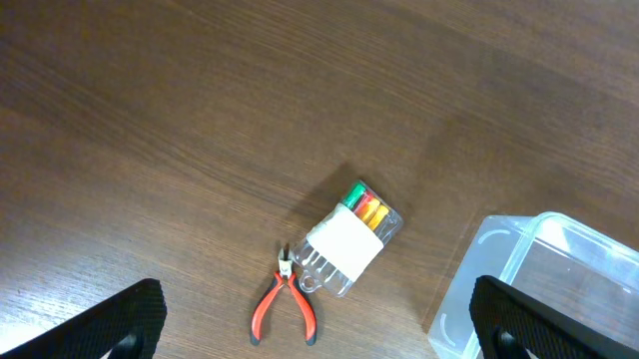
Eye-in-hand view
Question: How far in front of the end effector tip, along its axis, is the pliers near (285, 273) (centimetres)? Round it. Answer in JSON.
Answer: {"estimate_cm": 20}

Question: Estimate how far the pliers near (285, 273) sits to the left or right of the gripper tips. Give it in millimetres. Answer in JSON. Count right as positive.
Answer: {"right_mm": -39}

